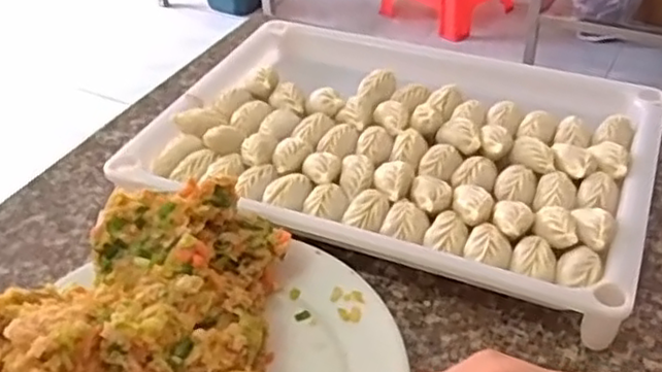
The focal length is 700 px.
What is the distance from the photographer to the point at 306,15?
8.150 feet

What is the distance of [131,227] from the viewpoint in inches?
16.72

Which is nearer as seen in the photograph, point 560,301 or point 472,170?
point 560,301

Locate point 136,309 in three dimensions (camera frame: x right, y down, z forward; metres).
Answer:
(-0.105, 0.067, 0.387)

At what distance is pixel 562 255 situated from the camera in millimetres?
445

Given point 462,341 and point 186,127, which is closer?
point 462,341

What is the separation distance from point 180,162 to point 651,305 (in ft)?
1.156

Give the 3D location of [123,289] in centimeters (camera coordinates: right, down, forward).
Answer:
(-11.7, 5.9, 40.8)

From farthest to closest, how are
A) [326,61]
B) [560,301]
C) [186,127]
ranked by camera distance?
[326,61] > [186,127] > [560,301]

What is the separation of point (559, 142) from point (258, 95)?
10.11 inches

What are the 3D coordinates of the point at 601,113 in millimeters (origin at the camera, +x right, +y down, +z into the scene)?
(235, -63, 599)

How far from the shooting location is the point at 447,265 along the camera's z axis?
44.2 centimetres

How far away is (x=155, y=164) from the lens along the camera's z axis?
21.58 inches

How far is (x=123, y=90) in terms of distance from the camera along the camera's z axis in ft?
7.430

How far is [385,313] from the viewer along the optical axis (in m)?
0.433

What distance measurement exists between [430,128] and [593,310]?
0.207 meters

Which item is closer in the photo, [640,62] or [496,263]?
[496,263]

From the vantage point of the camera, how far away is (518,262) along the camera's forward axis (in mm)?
439

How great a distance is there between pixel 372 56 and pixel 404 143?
0.162 meters

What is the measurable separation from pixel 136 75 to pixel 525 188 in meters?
2.031

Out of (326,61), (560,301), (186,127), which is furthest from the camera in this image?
(326,61)

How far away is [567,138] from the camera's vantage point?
53.2cm

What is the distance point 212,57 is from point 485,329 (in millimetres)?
434
